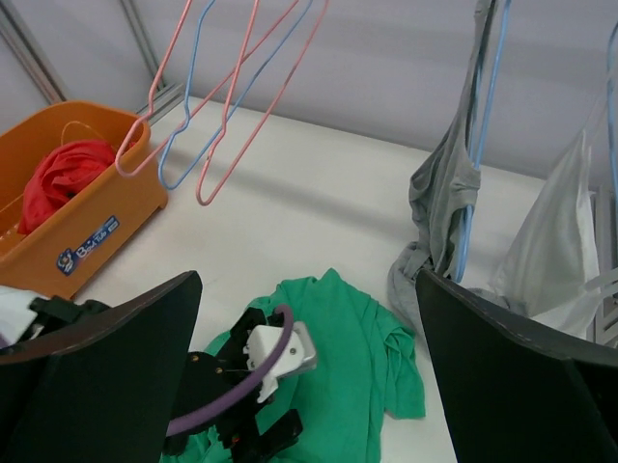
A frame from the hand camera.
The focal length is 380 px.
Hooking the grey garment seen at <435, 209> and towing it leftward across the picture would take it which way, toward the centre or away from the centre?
toward the centre

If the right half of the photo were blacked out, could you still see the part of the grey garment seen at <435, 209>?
no

